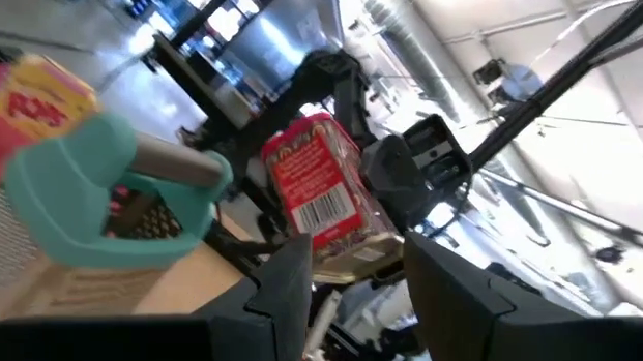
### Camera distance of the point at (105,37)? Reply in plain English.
Along the camera's viewing axis, the point at (105,37) is 3.75 m out.

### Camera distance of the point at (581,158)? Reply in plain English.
Along the camera's viewing axis, the point at (581,158) is 3.67 m out.

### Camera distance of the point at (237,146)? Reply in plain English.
Along the camera's viewing axis, the point at (237,146) is 0.63 m out.

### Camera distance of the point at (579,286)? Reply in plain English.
Along the camera's viewing axis, the point at (579,286) is 4.20 m out.

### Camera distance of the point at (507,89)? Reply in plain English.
Along the camera's viewing axis, the point at (507,89) is 3.28 m out.

